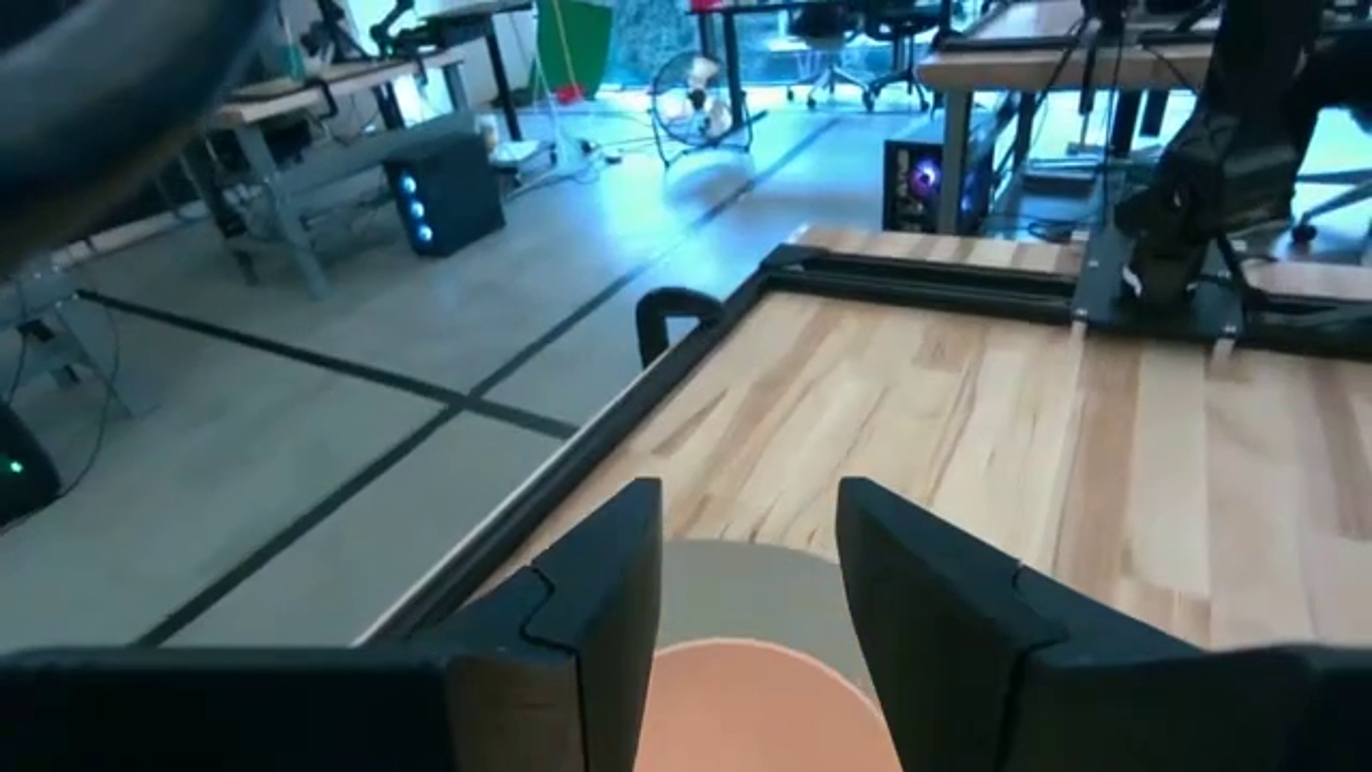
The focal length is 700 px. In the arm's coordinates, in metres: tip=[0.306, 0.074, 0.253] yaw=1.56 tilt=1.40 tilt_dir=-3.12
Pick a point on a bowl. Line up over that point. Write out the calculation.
Bowl: pixel (749, 708)
Spot straight below the gripper: below the image
Error right in the image: about -0.017 m
Error up in the image: about 0.114 m
Image right, in the arm's axes = (cos(yaw), sin(yaw)) = (cos(1.56), sin(1.56)) = (0.011, 1.000)
Image up, in the arm's axes = (-sin(yaw), cos(yaw)) = (-1.000, 0.011)
Move = error right * image right + error up * image up = -0.017 * (0.011, 1.000) + 0.114 * (-1.000, 0.011) = (-0.114, -0.016) m
New position = tip + move = (0.306, 0.074) + (-0.114, -0.016) = (0.192, 0.058) m
Length of the move = sqrt((-0.114)^2 + (-0.016)^2) = 0.115 m
Lined up to begin with (within 0.02 m)? 0.115 >= 0.02, so no
